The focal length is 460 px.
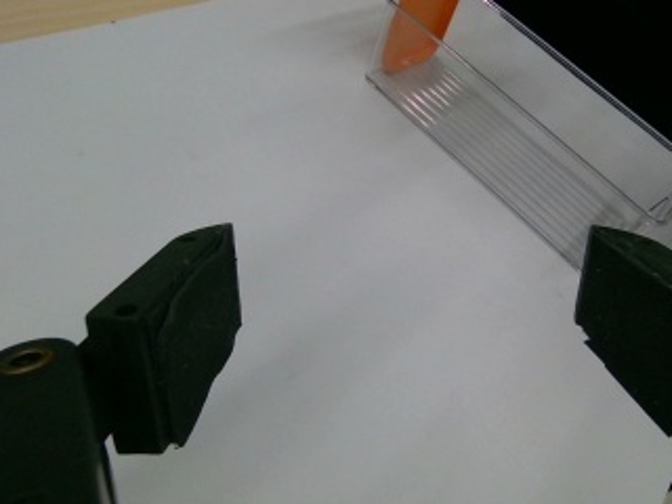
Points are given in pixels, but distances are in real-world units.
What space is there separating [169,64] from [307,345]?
0.241m

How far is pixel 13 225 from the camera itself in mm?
262

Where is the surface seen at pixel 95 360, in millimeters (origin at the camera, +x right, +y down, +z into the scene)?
(-36, 16, 72)

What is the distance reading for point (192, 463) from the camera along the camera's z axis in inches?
8.59

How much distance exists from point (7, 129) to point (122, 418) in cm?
29.0

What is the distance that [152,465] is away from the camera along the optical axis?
0.705ft

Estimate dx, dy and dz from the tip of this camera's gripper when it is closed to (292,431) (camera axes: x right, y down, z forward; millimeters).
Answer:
(-42, 89, 124)

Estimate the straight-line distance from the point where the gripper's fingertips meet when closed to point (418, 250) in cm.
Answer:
20.6

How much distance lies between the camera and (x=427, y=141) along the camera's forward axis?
1.231 feet

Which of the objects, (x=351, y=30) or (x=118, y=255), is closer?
(x=118, y=255)

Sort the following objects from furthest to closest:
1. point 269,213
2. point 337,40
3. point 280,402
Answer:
1. point 337,40
2. point 269,213
3. point 280,402

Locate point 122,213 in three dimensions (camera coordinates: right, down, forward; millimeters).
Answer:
(-124, -23, 280)

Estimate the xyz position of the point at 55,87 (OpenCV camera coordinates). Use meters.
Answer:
(-0.184, -0.109, 0.319)

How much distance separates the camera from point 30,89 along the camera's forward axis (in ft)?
1.030

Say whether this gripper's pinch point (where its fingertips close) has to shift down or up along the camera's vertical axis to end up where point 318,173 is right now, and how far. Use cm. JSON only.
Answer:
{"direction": "up", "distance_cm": 5.8}

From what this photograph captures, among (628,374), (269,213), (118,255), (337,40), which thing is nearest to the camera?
(628,374)

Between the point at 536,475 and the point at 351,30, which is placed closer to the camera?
the point at 536,475

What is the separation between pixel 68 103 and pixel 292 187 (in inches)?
6.07

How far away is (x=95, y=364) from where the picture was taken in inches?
2.86

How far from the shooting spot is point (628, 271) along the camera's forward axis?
0.266 feet

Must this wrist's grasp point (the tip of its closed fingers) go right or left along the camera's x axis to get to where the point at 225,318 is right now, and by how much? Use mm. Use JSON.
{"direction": "left", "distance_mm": 43}

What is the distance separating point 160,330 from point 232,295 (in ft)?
0.091

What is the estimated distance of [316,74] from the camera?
1.270ft

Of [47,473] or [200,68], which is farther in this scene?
[200,68]

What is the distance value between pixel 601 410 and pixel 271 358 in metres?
0.211

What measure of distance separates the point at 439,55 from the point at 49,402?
0.460 metres

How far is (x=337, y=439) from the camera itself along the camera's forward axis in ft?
0.775
